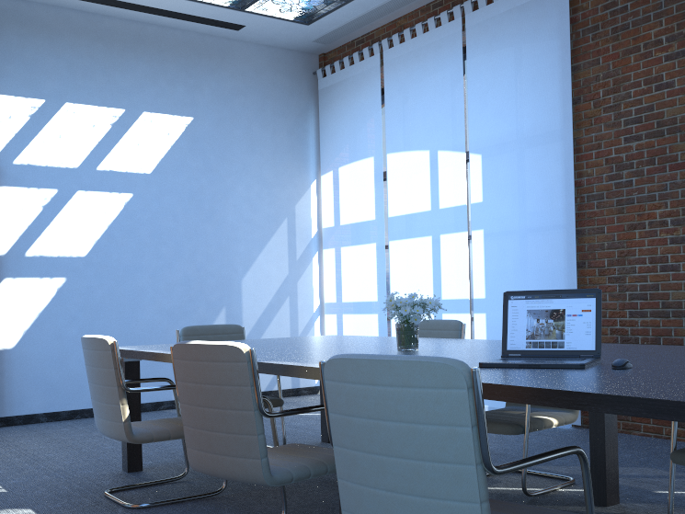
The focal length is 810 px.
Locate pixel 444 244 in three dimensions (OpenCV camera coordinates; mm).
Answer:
(975, -122, 7747)

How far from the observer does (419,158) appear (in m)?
8.08

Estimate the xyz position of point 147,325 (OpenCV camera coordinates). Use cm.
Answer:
(-199, 71, 843)

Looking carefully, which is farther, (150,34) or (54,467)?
(150,34)

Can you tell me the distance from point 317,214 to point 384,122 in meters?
1.32

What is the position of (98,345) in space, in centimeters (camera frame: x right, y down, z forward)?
(-129, 47, 436)

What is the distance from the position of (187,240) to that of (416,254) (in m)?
2.46

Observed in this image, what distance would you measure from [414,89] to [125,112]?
2930 millimetres

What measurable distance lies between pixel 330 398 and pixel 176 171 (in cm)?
678

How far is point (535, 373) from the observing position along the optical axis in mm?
2655

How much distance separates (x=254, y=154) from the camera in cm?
925

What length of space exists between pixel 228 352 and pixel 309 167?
6.62 m

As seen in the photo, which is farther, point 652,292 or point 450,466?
point 652,292

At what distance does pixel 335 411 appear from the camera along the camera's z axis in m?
2.28

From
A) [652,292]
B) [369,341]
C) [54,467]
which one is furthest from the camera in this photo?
[652,292]

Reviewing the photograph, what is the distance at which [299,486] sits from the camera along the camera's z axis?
4.69 m

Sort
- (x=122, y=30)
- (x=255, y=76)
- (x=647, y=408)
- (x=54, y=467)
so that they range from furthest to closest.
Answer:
(x=255, y=76), (x=122, y=30), (x=54, y=467), (x=647, y=408)

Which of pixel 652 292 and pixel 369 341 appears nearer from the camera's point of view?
pixel 369 341

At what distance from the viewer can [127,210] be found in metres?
8.40

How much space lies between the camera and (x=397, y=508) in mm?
2125

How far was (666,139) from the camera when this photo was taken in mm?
5842

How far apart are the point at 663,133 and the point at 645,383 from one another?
410 centimetres

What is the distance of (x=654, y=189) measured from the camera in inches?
233
